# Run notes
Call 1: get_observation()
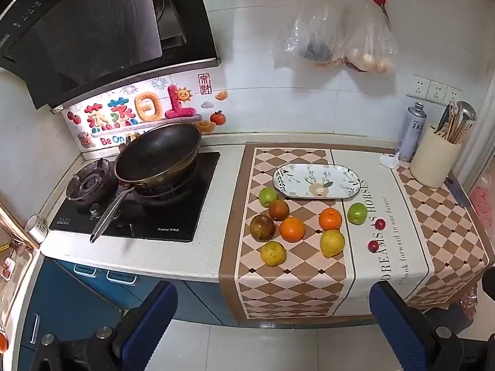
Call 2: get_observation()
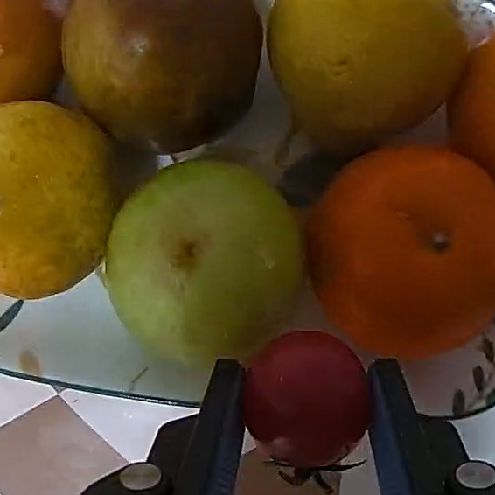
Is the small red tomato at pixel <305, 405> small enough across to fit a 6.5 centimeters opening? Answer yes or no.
yes

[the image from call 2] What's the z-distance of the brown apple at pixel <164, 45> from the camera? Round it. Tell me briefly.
It's roughly 14 centimeters from the lens.

